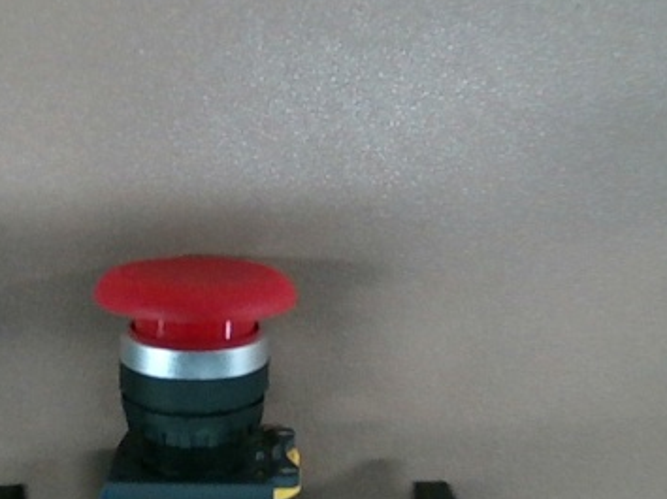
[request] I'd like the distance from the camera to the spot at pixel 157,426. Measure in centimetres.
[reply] Roughly 14.0 cm.
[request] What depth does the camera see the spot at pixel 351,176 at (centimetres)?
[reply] That's 16.2 cm.
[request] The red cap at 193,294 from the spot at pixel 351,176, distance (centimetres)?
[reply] About 4.6 cm, straight-line.
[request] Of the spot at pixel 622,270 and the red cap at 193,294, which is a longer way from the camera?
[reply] Probably the spot at pixel 622,270.
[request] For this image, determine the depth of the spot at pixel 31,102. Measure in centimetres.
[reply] It's roughly 15.2 cm from the lens.
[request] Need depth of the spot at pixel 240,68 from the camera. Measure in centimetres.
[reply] 15.6 cm, roughly.
